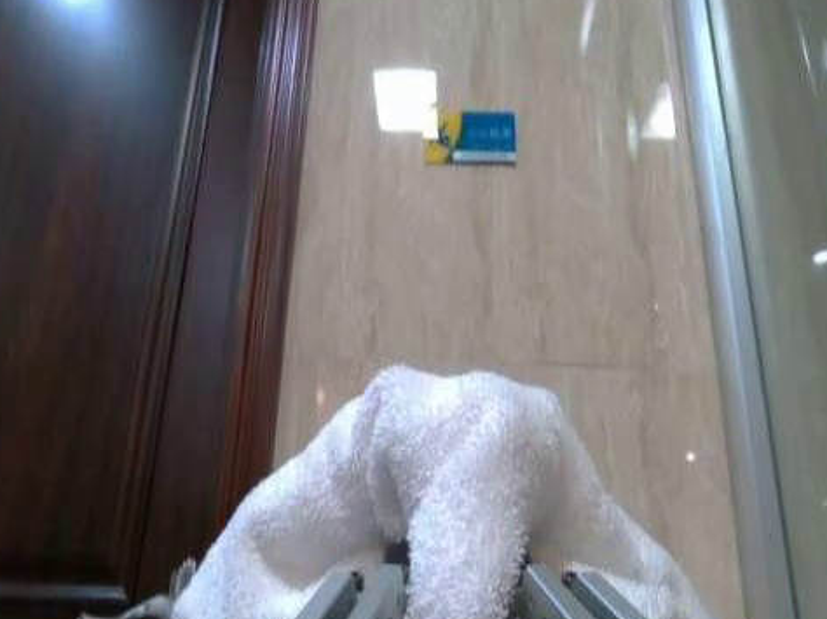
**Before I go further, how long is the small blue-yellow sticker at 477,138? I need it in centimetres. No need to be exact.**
Around 10 centimetres, longest side.

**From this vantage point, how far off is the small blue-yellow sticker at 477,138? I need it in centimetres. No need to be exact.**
Depth: 73 centimetres.

